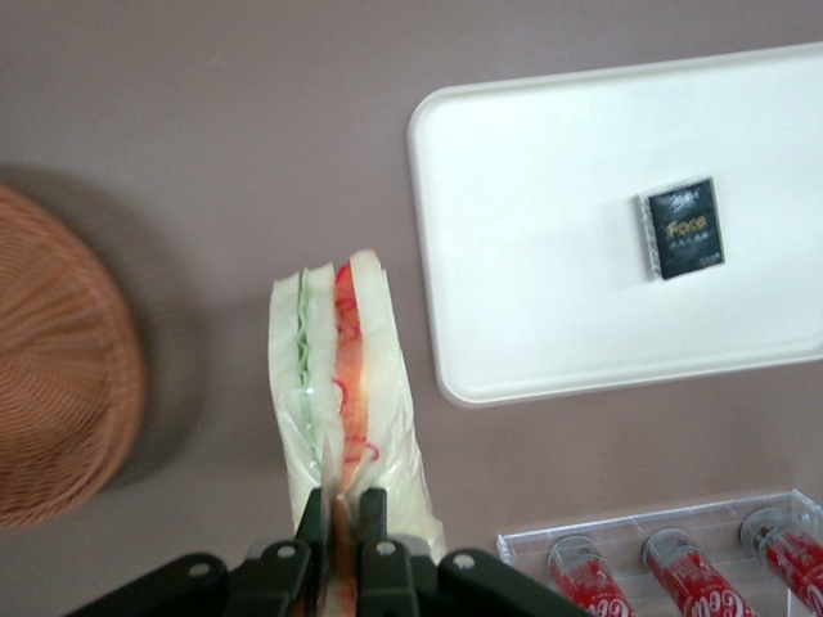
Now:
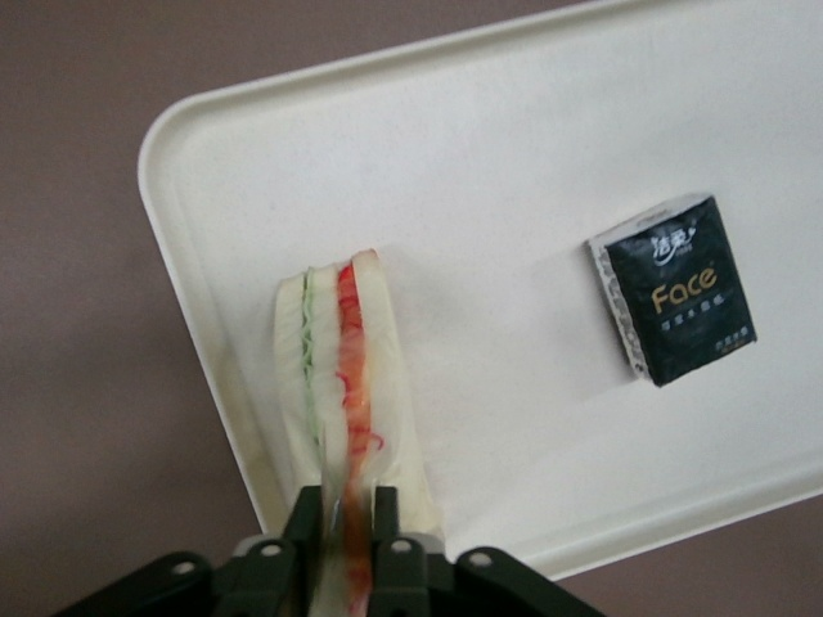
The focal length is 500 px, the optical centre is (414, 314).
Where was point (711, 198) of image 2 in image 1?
[711, 179]
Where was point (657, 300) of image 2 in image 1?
[671, 229]
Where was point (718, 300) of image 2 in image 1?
[705, 235]
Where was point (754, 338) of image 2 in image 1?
[723, 260]
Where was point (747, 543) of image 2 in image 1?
[703, 392]
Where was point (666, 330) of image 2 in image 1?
[673, 247]
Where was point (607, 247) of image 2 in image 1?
[649, 198]
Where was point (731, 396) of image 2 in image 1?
[707, 299]
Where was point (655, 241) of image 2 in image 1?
[675, 197]
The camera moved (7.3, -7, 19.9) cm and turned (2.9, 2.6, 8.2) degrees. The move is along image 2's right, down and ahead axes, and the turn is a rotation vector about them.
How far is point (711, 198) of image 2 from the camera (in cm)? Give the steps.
Same point in image 1: (711, 179)
Lens distortion: small
With the camera's turn undone = (711, 179) rotated by (-2.9, -2.6, -8.2) degrees = (658, 171)
Parallax in x = 658 - 711 = -53 px
Pixels from centre = 658 - 414 = 244 px
Depth = (focal length * move right - pixels from centre * move ahead) / parallax = (500 * 7.3 - 244 * 19.9) / (-53) = (3650 - 4855.6) / (-53) = -1205.6 / (-53) = 22.7 cm
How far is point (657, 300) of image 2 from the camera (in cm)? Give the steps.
Same point in image 1: (671, 229)
Lens distortion: small
With the camera's turn undone = (671, 229) rotated by (-2.9, -2.6, -8.2) degrees = (629, 223)
Parallax in y = 223 - 300 = -77 px
Pixels from centre = 223 - 314 = -91 px
Depth = (focal length * move down - pixels from centre * move ahead) / parallax = (500 * (-7) - (-91) * 19.9) / (-77) = (-3500 - (-1810.9)) / (-77) = -1689.1 / (-77) = 21.9 cm
